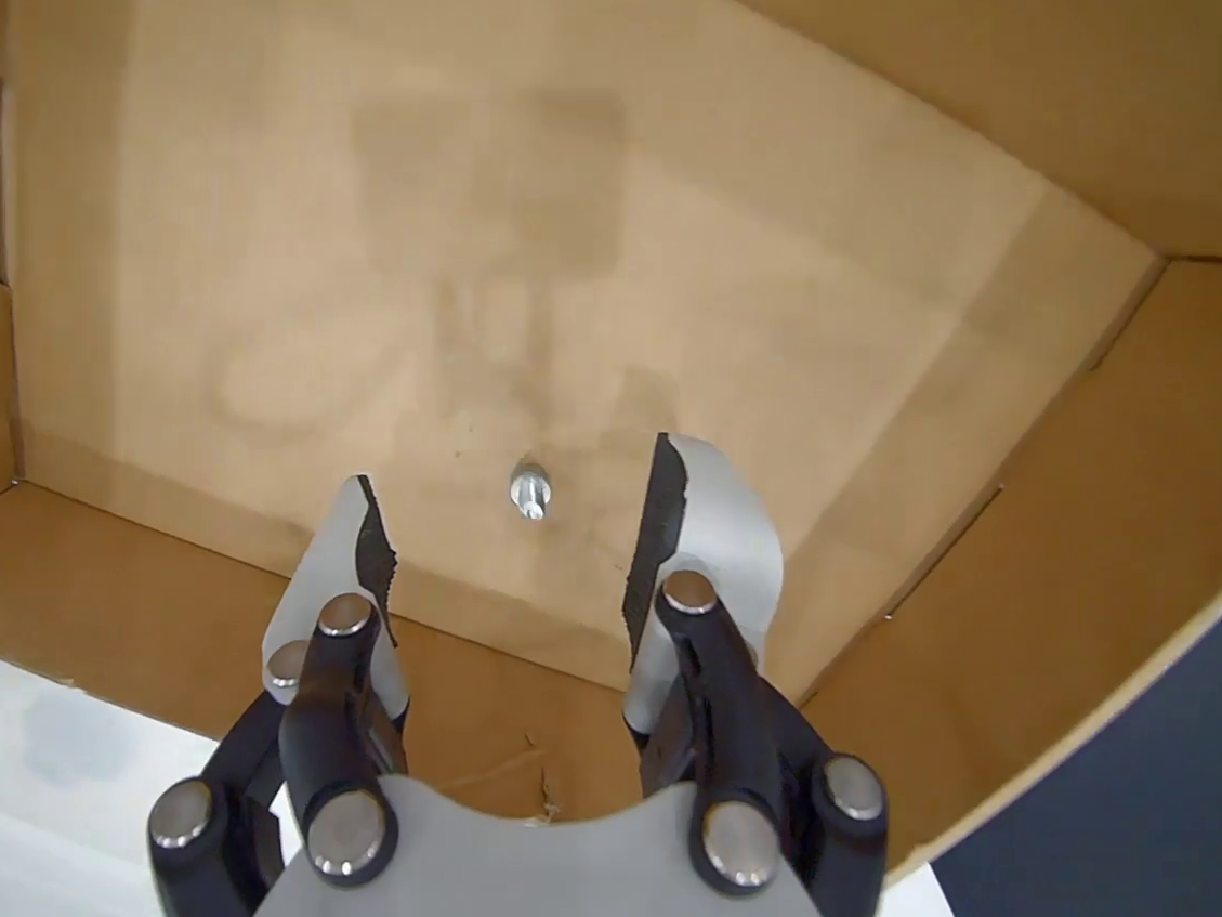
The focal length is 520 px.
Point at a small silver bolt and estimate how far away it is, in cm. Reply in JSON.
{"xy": [531, 492], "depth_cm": 15.4}
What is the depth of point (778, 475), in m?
0.158
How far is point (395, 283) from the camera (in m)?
0.143
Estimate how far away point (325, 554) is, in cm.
10.1
